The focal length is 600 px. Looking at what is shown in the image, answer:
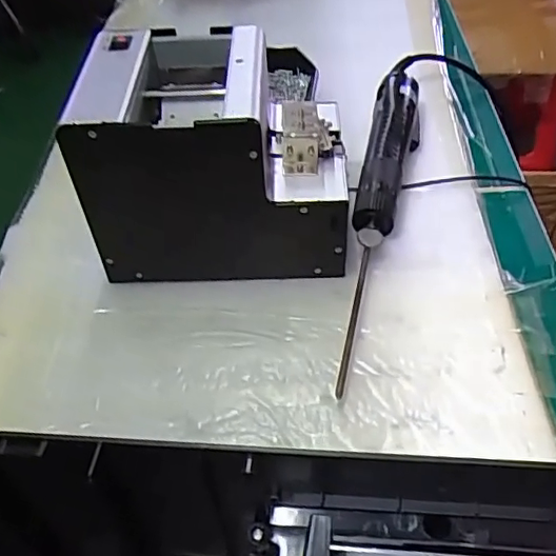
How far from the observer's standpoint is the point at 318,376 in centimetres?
39.6

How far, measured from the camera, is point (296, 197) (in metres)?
0.40

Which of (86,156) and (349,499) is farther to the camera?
(86,156)

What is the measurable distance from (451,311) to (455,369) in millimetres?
49

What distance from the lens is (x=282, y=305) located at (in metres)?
0.44

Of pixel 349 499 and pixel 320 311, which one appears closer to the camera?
pixel 349 499

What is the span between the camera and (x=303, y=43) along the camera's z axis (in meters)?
0.83

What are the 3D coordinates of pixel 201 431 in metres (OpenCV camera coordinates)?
(-0.047, 0.095, 0.373)

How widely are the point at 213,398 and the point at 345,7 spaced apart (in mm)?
616

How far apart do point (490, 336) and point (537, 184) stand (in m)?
0.78

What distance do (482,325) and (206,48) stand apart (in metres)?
0.28

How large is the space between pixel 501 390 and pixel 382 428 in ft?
0.27

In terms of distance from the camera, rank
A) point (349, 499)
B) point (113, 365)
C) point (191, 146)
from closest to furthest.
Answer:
1. point (349, 499)
2. point (191, 146)
3. point (113, 365)

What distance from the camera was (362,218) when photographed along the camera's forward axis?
18.27 inches

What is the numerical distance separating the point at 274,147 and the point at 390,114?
131 millimetres

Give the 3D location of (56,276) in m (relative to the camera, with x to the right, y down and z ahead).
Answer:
(-0.175, -0.001, 0.475)

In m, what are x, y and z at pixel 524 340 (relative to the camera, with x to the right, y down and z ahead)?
(0.168, 0.043, 0.410)

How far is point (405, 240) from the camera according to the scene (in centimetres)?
47.6

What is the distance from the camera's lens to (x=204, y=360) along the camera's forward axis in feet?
1.34

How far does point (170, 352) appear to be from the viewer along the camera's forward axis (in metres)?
0.42

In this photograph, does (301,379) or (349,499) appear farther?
(301,379)

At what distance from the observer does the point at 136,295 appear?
1.497ft

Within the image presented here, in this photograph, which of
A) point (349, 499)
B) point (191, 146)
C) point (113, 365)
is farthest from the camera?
point (113, 365)
